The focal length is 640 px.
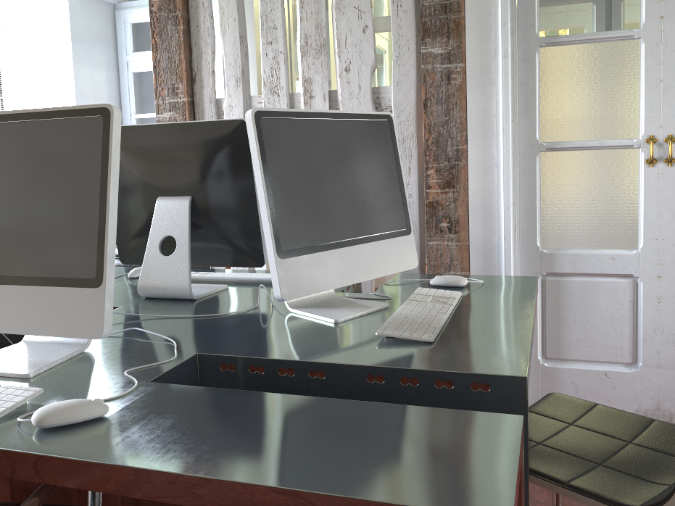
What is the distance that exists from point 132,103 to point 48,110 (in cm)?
597

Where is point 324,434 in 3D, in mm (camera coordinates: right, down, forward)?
(-18, 246, 890)

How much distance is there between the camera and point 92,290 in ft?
3.72

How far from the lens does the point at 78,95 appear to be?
244 inches

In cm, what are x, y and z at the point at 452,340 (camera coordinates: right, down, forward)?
(23, 17, 130)

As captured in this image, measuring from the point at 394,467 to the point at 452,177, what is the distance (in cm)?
196

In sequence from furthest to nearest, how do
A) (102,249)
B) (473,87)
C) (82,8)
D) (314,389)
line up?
1. (82,8)
2. (473,87)
3. (314,389)
4. (102,249)

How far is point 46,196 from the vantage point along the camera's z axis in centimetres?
117

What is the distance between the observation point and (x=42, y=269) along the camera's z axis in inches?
46.0

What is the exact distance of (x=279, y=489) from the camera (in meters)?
0.76

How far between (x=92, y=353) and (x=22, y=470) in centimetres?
44

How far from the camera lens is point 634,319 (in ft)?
8.36

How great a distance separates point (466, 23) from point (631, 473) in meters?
1.81

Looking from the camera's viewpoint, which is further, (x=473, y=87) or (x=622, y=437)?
(x=473, y=87)

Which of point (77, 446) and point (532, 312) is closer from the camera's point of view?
point (77, 446)

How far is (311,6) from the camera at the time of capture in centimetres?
274

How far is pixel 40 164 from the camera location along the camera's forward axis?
118 centimetres

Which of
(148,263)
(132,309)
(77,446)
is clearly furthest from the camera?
(148,263)

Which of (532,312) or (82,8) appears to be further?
(82,8)

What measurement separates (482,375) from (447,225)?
1607mm

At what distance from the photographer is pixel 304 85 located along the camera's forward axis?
281 cm

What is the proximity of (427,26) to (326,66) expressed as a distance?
47 cm

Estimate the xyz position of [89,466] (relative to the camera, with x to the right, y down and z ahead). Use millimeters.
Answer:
(-318, 273, 843)
